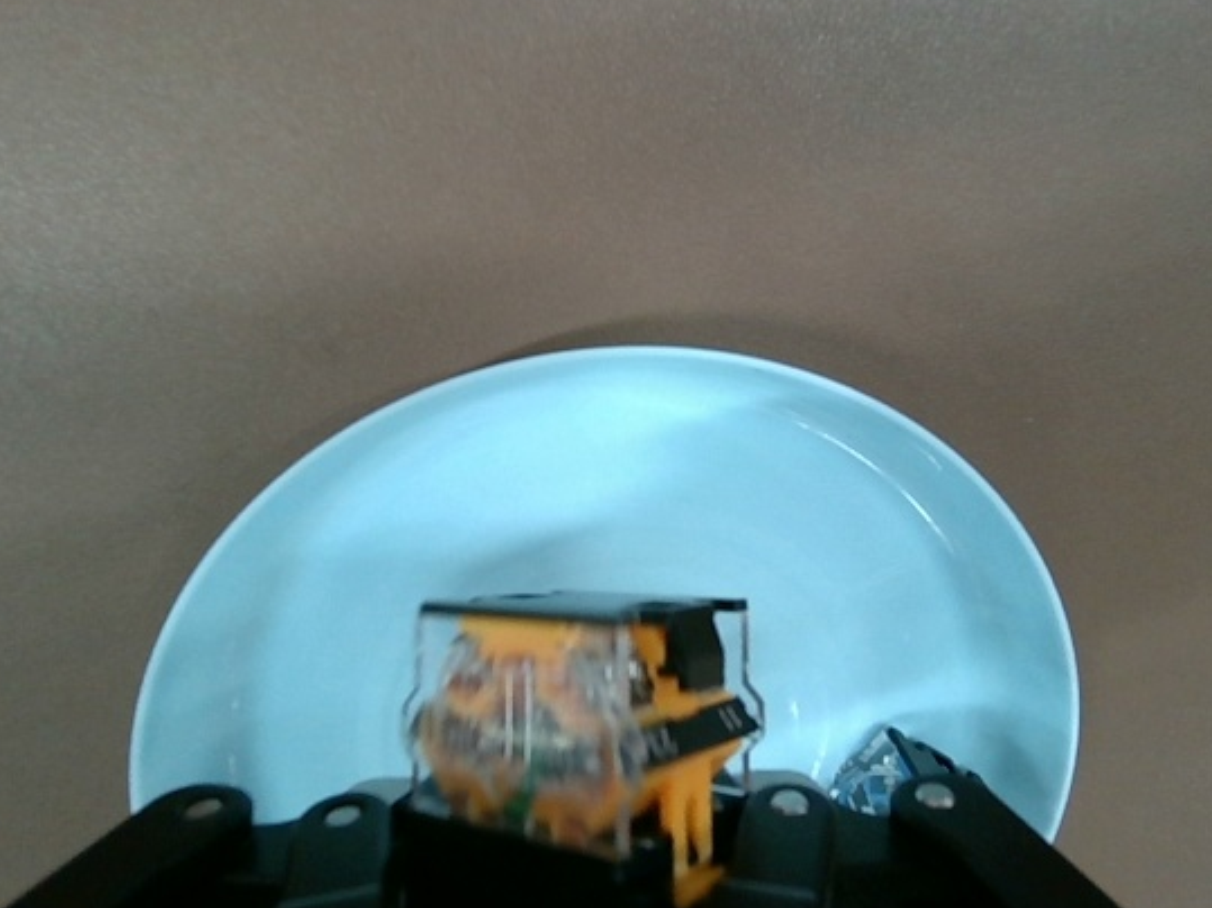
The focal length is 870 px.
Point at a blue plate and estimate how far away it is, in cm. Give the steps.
Position in the image: (614, 468)
Opposite edges: (191, 579), (1056, 596)
Apparent size = √((1056 − 191)² + (596 − 579)²) = 865 px
Real size ≈ 15.7 cm
Depth = focal length × real size / apparent size = 870 × 15.7 / 865 = 15.8 cm
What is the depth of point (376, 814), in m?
0.11
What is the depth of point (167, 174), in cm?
14.8
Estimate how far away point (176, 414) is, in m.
0.16
